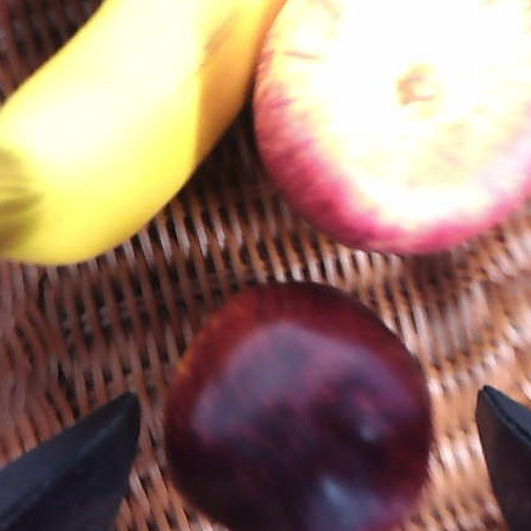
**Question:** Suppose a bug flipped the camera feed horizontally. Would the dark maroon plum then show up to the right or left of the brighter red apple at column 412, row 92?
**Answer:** right

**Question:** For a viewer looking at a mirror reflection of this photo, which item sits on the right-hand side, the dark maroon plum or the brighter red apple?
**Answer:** the dark maroon plum

